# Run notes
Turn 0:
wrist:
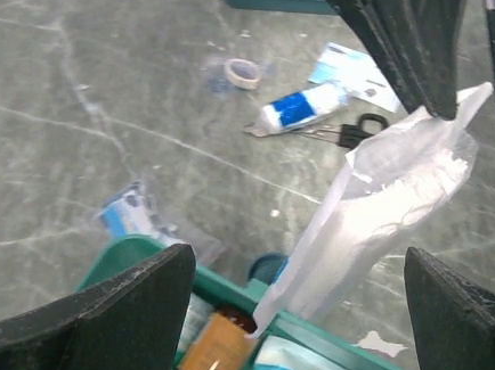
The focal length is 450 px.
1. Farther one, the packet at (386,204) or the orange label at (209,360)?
It's the orange label.
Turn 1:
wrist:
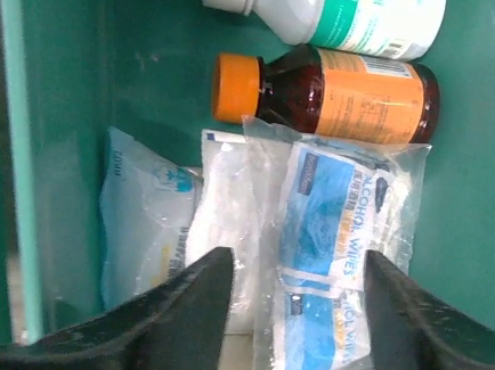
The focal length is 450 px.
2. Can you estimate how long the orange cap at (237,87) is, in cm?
3 cm.
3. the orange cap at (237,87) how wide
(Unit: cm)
Somewhere near 2 cm.
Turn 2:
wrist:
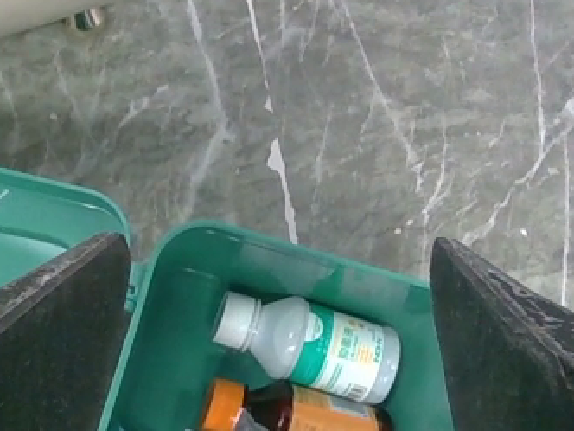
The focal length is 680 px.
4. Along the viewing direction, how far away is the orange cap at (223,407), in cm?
Maybe 34 cm.
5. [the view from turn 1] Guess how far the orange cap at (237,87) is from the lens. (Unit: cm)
18 cm or so.
